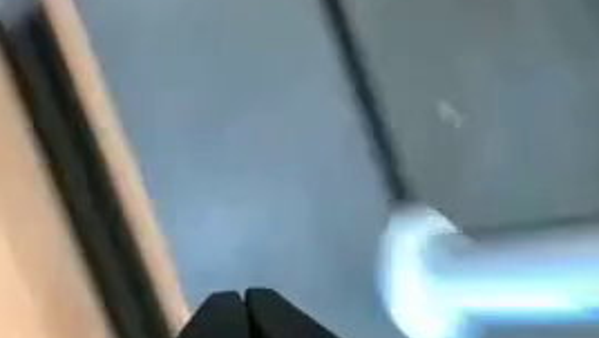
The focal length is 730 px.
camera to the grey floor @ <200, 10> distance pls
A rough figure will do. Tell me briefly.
Close to 136 centimeters.
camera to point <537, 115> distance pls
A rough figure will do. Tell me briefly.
Close to 217 centimeters.
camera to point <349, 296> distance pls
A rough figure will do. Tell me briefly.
Close to 151 centimeters.
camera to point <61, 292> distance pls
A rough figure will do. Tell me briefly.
Close to 31 centimeters.
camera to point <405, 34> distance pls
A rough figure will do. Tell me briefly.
Close to 180 centimeters.
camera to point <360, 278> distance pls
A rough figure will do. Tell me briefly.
Close to 154 centimeters.
